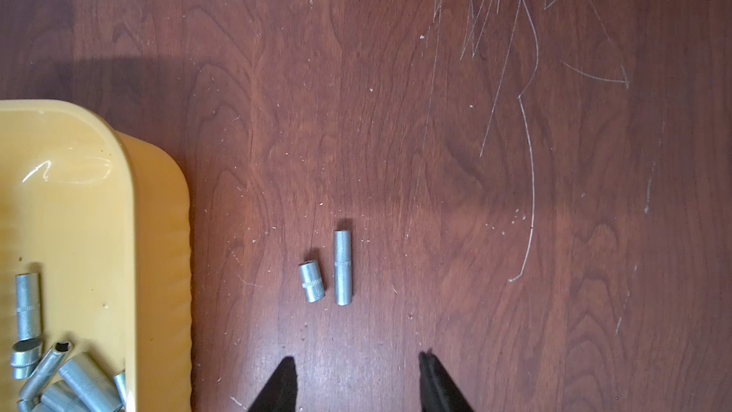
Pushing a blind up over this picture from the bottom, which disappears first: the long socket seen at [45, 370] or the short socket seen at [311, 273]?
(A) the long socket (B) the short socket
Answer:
(A) the long socket
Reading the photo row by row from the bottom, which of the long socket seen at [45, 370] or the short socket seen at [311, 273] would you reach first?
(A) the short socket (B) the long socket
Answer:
(B) the long socket
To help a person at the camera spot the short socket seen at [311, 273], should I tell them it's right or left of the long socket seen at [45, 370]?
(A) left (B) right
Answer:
(B) right
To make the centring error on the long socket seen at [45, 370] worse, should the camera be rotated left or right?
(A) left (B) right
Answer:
(B) right
